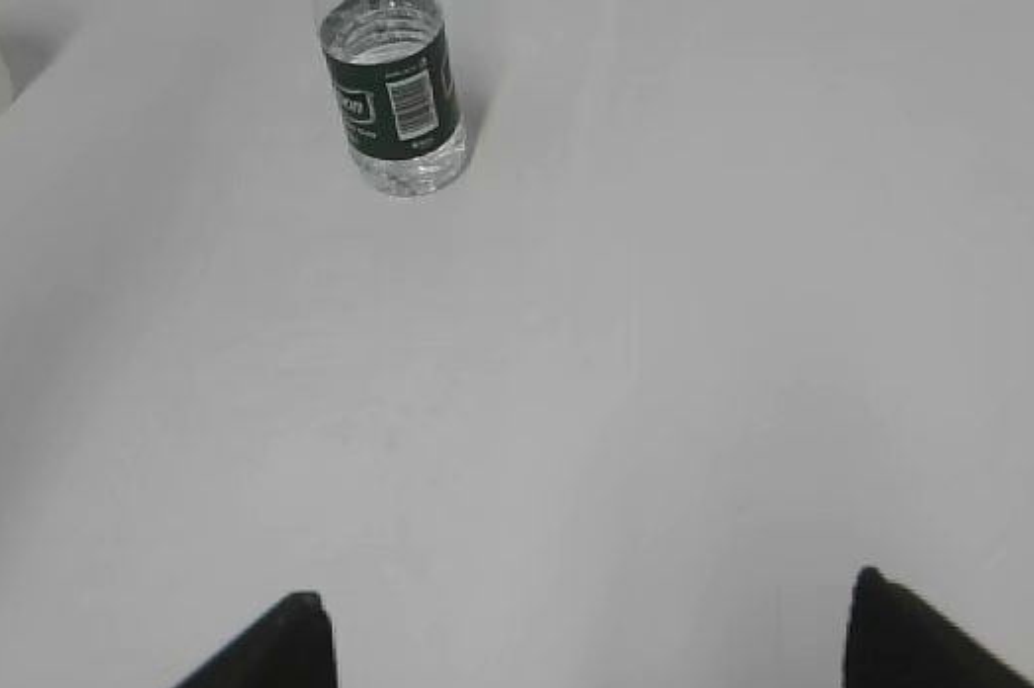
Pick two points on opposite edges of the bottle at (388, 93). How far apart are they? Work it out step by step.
Real span ≈ 5.5 cm
Edges: (338, 103), (452, 81)
Span in the image = sqrt((452 - 338)^2 + (103 - 81)^2) = 116 px
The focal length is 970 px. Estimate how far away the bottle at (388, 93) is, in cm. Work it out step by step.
Depth = focal length * real span / span in the image = 970 * 5.5 / 116 = 46.0 cm
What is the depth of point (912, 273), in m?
0.445
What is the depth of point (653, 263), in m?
0.455
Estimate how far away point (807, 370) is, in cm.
41.5
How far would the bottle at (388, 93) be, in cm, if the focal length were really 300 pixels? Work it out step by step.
Depth = focal length * real span / span in the image = 300 * 5.5 / 116 = 14.2 cm
